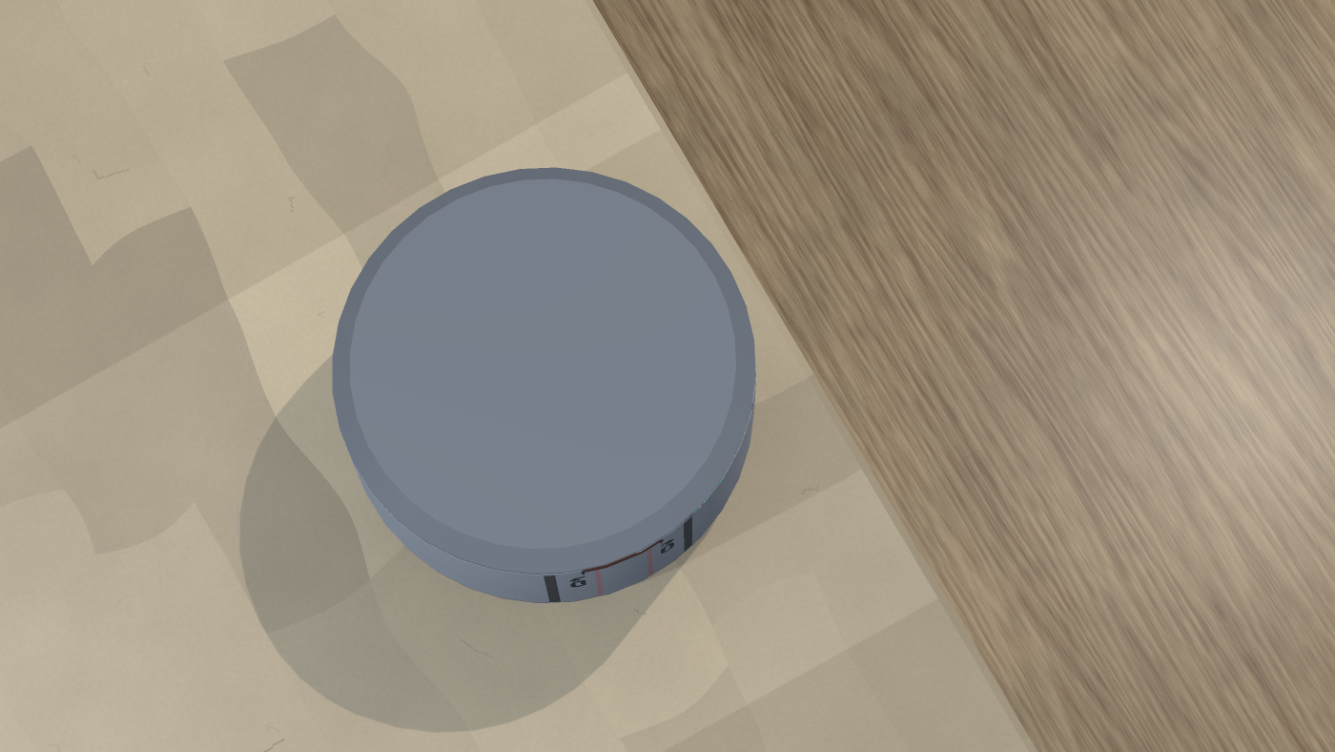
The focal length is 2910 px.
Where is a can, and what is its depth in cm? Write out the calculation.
Pixel: (545, 384)
Endpoints: (538, 168), (550, 602)
Size in pixels = √((550 - 538)² + (602 - 168)²) = 434 px
Physical size ≈ 8.8 cm
Depth = focal length · physical size / size in pixels = 2910 · 8.8 / 434 = 59.0 cm
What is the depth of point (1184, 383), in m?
1.48
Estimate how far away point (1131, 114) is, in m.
1.52
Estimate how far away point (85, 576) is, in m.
0.60
